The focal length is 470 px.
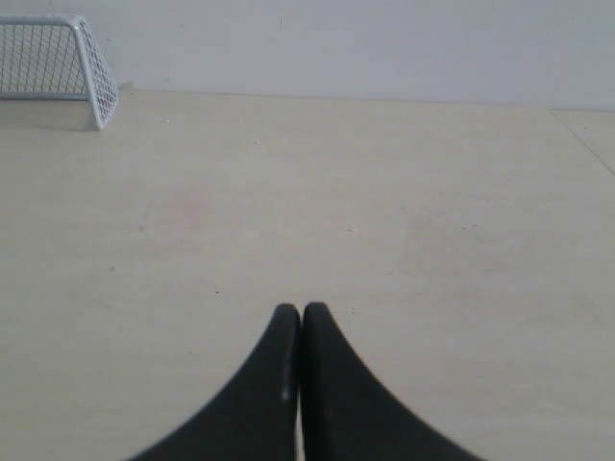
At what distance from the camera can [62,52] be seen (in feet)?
1.925

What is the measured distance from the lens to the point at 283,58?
626 mm

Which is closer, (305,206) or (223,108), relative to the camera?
(305,206)

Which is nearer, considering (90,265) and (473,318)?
(473,318)

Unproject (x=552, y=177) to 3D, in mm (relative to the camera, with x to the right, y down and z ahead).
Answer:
(270, -37, 524)

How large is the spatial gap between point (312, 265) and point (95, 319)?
166 mm

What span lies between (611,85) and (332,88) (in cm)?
37.7

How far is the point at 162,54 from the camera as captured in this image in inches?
24.59

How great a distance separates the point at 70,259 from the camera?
0.381 meters

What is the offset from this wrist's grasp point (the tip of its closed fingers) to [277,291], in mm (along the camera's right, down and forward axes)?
(-22, 30, 244)

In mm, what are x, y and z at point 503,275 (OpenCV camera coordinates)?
(162, 53, 394)

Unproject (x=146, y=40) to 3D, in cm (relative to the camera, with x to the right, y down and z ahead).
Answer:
(-20.5, -21.9, 61.4)

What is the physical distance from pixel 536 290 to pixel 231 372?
0.247m

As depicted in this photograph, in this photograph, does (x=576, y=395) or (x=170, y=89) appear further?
(x=170, y=89)

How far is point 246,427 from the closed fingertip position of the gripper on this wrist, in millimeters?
54

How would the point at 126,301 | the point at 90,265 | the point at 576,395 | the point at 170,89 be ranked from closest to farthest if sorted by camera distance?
the point at 576,395 < the point at 126,301 < the point at 90,265 < the point at 170,89

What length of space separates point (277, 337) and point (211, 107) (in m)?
0.563

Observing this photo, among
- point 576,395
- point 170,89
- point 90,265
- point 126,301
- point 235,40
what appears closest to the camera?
point 576,395

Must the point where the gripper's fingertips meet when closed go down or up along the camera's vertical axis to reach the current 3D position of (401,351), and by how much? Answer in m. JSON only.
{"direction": "down", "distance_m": 0.064}

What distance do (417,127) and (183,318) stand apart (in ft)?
1.308

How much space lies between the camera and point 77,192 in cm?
45.4

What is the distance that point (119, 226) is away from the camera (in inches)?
16.42

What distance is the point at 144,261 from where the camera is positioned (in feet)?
1.258

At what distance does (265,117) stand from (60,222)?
0.282 metres

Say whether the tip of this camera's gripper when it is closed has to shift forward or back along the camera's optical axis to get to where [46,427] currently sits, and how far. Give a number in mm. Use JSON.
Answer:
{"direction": "forward", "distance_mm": 151}

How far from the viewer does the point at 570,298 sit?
376 millimetres

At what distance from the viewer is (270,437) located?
0.209ft
